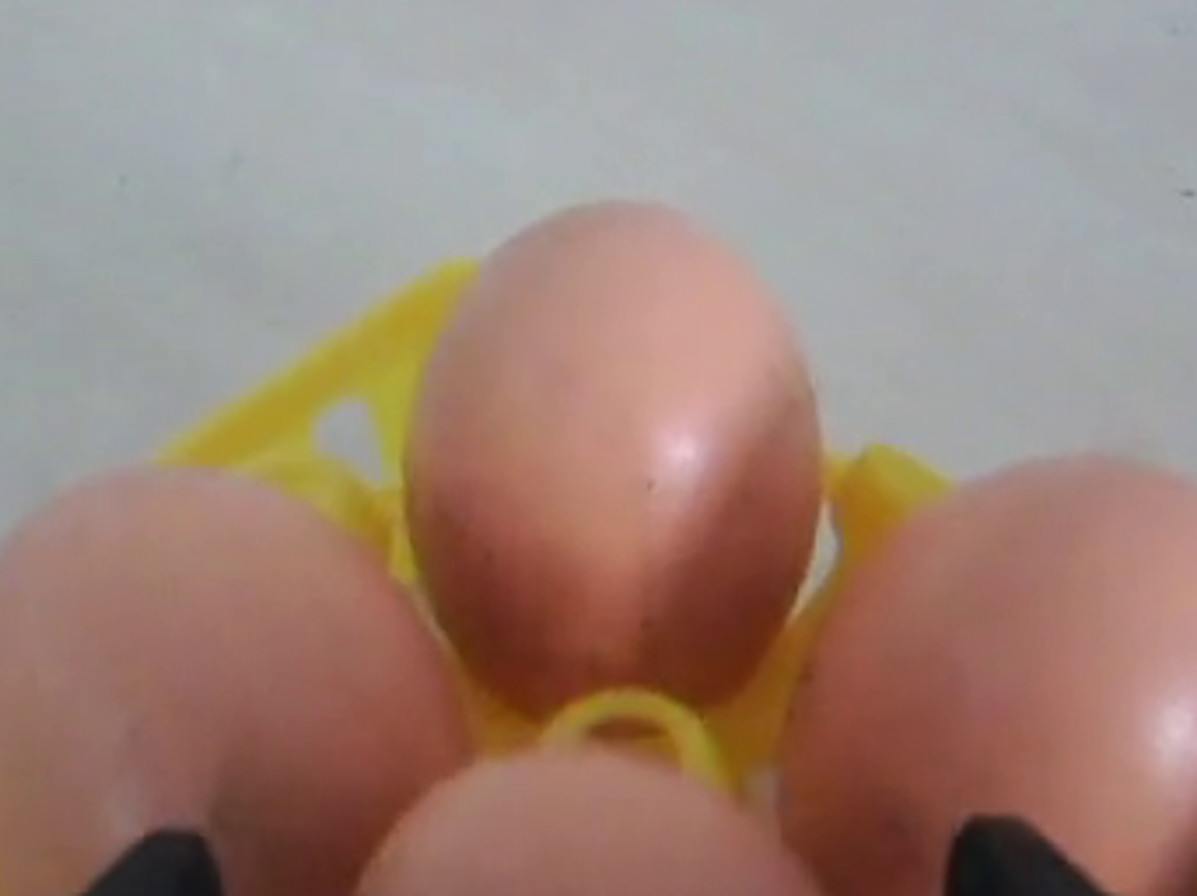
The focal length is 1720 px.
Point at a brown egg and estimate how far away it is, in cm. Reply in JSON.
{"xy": [610, 449], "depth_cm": 15.5}
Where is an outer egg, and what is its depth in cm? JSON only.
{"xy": [190, 659], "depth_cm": 13.6}
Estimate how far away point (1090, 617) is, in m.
0.131
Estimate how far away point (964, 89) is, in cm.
30.5
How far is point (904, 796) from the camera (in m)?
0.137
